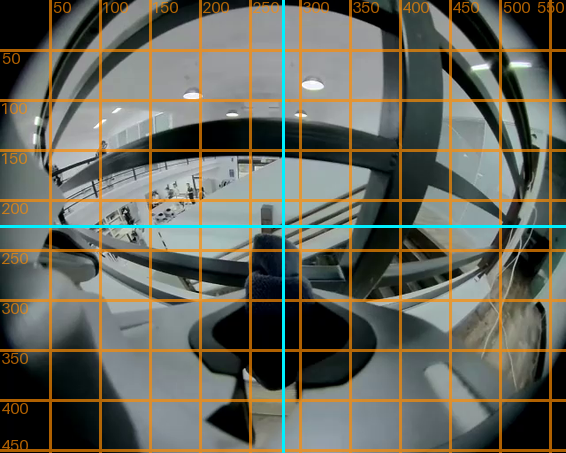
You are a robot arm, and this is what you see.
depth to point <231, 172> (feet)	23.9
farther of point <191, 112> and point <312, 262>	point <191, 112>
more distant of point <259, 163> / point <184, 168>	point <259, 163>
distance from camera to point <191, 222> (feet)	6.2
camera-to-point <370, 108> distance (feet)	7.5
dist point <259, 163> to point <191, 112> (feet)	14.1
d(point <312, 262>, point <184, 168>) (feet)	18.3
